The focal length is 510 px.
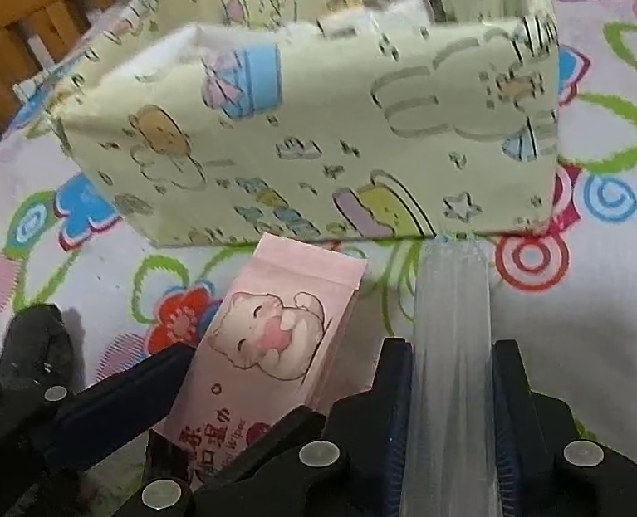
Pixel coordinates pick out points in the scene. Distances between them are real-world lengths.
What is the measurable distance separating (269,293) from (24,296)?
0.700 feet

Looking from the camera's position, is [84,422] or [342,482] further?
[84,422]

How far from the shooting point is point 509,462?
78 mm

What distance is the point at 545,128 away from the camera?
0.15 metres

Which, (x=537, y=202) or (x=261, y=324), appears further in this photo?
(x=537, y=202)

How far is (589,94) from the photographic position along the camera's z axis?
0.763 ft

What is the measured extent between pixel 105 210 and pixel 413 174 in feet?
0.68

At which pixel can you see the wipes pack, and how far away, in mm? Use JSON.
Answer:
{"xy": [270, 332], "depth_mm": 148}

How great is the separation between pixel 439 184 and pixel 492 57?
0.06 m

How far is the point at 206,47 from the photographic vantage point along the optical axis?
0.17m

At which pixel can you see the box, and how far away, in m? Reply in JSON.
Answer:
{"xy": [328, 108], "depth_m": 0.156}

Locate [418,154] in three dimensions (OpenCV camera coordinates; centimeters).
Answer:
(3.3, -3.5, 16.7)

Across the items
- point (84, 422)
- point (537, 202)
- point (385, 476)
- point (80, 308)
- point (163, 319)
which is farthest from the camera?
point (80, 308)

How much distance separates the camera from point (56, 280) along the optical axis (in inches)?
10.90

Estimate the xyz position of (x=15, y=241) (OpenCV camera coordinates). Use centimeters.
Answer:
(-22.0, -0.8, 31.9)

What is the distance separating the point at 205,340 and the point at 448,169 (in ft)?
0.32

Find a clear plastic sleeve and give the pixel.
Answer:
(453, 324)

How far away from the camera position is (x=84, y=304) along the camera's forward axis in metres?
0.26

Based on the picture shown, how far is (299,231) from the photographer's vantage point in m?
0.22

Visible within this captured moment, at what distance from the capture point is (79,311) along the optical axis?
10.06 inches
